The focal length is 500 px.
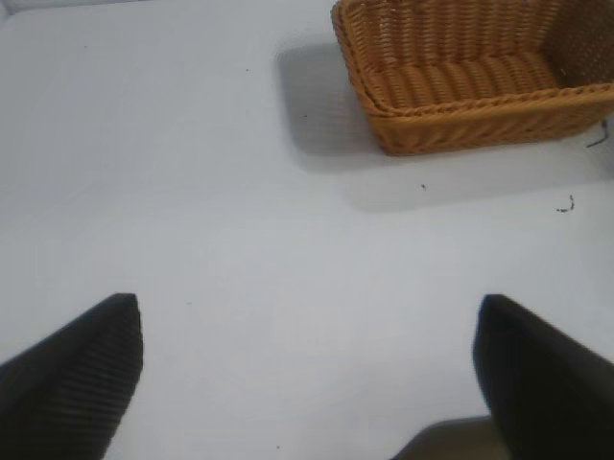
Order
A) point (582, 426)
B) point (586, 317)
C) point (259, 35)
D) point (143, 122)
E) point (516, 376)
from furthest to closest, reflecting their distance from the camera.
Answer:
1. point (259, 35)
2. point (143, 122)
3. point (586, 317)
4. point (516, 376)
5. point (582, 426)

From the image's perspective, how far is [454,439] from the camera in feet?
1.00

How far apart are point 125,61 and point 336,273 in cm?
33.9

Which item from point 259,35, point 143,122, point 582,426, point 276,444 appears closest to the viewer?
point 582,426

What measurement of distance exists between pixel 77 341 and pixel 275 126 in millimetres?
396

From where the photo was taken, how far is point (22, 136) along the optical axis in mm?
470

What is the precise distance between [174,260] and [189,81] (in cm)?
21.3

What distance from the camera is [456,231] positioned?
40.0 cm

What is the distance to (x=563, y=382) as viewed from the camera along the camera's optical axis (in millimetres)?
87

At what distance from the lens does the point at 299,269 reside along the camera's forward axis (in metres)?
0.38

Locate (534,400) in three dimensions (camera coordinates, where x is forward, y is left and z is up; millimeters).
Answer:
(97, -43, -36)

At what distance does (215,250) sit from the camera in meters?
0.39

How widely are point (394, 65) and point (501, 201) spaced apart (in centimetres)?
18.5

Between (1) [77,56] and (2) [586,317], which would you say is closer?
(2) [586,317]

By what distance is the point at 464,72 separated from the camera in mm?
506

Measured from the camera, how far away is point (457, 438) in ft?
1.00

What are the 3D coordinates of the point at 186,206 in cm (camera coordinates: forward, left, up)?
(41.9, 10.7, 0.9)

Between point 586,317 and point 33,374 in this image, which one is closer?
point 33,374

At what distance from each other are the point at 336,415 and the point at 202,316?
117 millimetres

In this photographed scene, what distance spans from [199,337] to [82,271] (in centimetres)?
11.3

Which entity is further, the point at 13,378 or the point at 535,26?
the point at 535,26

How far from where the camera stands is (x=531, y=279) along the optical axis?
1.228 feet

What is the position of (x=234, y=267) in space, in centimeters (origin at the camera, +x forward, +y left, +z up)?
(38.4, 6.1, -3.9)
